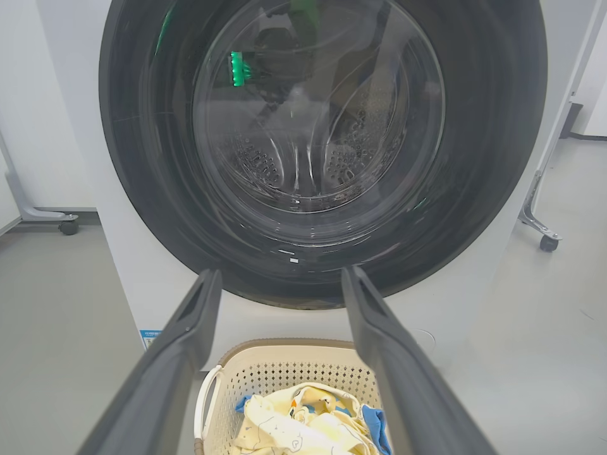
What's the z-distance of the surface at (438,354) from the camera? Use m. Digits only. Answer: 0.589
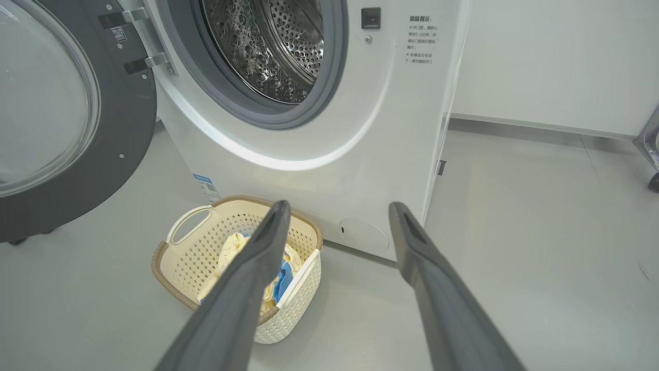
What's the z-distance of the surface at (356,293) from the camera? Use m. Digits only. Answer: 0.539
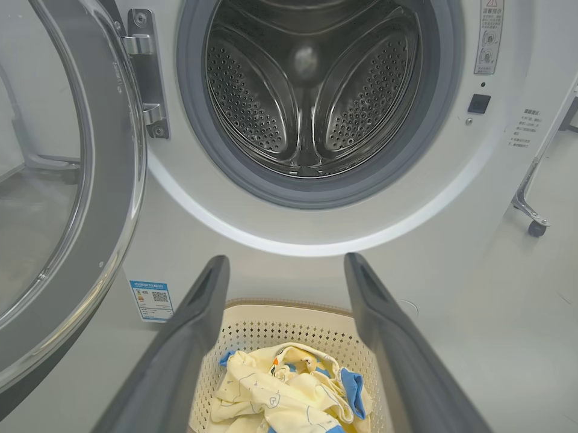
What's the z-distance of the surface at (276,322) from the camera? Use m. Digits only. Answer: 0.493
